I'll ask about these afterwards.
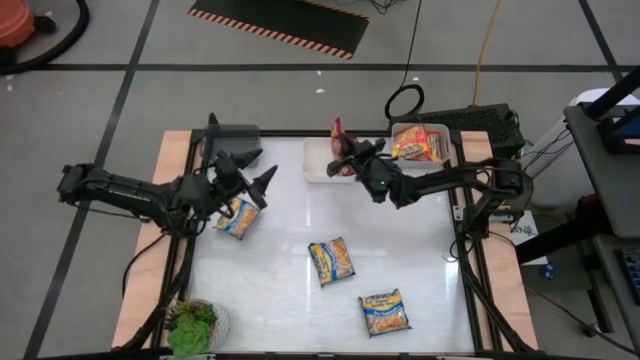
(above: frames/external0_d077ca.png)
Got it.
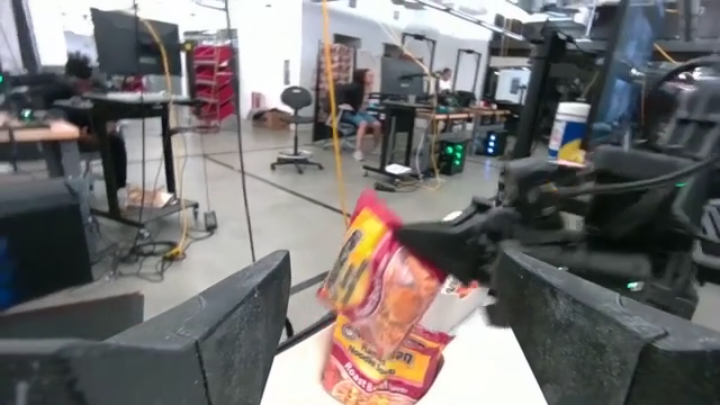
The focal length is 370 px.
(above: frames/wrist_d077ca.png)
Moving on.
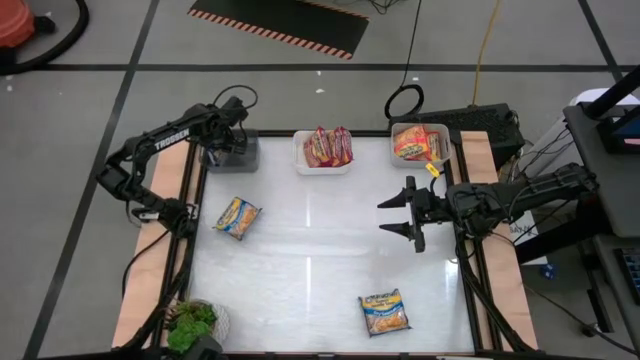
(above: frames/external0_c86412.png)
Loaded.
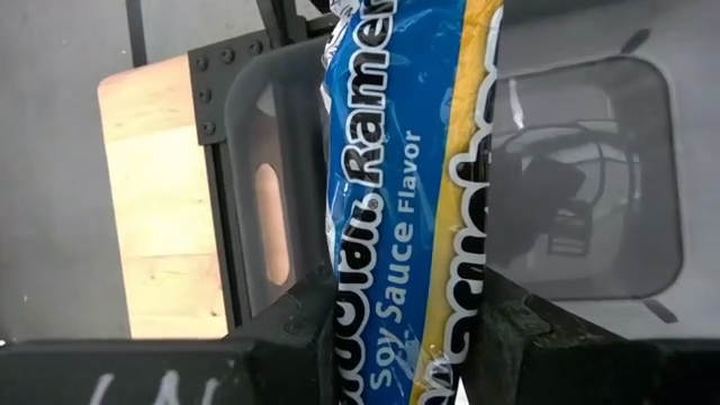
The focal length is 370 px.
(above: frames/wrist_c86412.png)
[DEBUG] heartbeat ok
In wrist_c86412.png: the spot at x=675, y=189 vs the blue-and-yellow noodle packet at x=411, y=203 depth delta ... 10 centimetres
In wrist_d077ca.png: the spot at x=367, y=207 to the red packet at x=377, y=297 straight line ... 9 centimetres
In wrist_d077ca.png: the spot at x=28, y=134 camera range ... 184 centimetres
